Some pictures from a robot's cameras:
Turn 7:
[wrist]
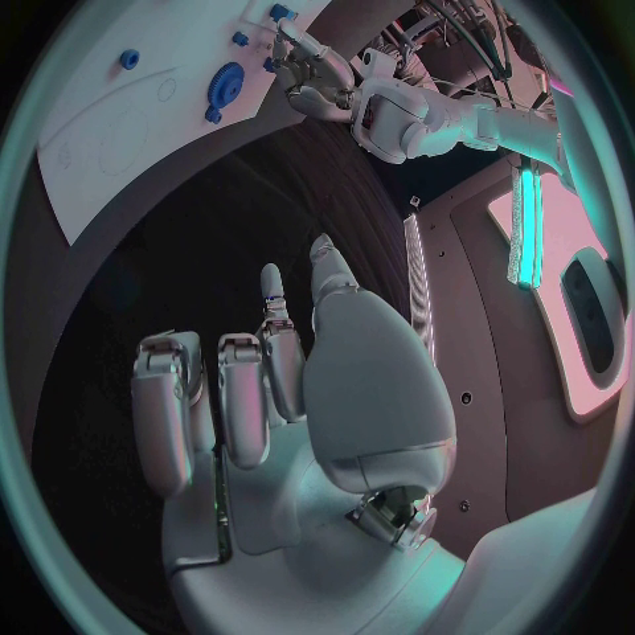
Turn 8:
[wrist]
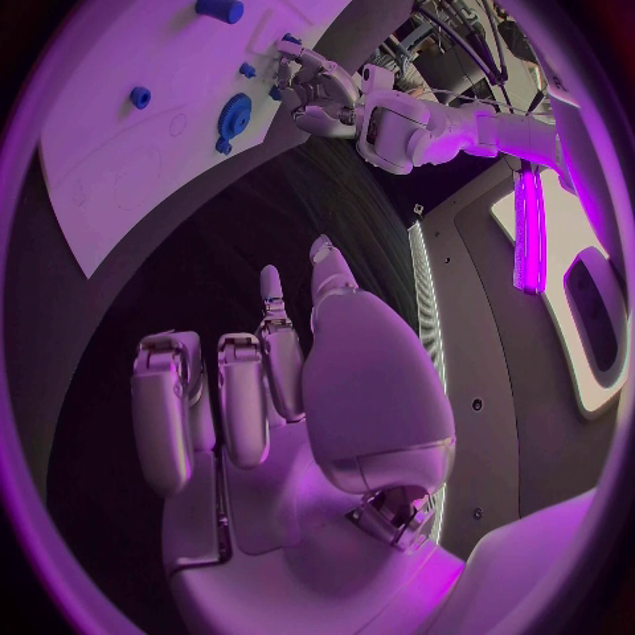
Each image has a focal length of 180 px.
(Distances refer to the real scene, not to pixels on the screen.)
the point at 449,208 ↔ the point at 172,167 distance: 3.21 m
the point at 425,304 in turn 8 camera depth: 1.72 m
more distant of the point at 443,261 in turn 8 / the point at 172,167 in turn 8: the point at 443,261 in turn 8
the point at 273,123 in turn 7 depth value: 0.40 m
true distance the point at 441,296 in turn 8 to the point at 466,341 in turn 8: 0.56 m
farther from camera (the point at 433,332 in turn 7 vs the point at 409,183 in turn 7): the point at 409,183 in turn 7
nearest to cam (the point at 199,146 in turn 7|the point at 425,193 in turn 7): the point at 199,146 in turn 7
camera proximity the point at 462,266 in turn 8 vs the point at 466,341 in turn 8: the point at 466,341 in turn 8
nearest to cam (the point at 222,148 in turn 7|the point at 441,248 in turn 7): the point at 222,148 in turn 7
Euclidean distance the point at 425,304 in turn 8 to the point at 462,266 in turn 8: 0.56 m
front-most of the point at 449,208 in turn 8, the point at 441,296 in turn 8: the point at 441,296 in turn 8
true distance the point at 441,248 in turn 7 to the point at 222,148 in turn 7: 2.37 m
